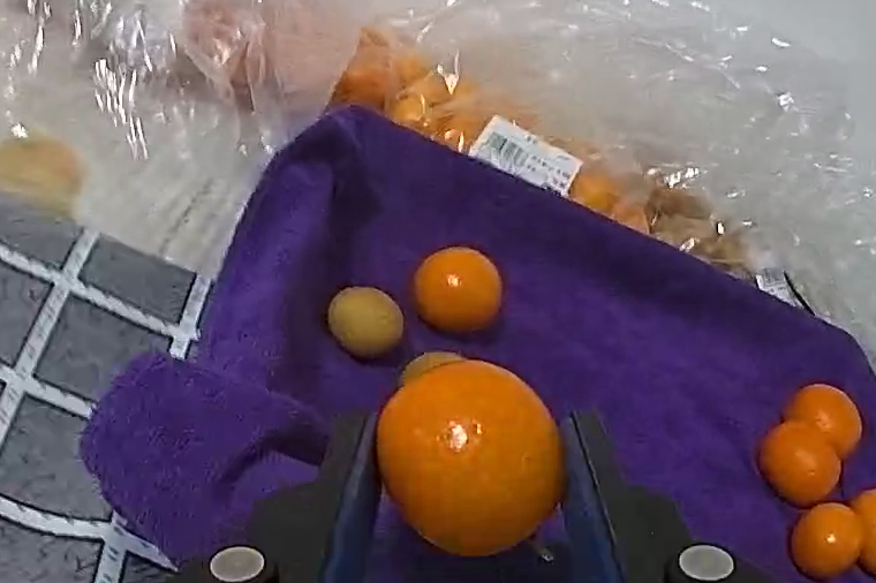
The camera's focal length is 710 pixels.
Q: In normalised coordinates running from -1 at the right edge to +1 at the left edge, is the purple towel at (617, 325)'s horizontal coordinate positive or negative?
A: Negative.
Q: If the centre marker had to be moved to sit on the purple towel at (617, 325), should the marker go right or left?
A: Right.
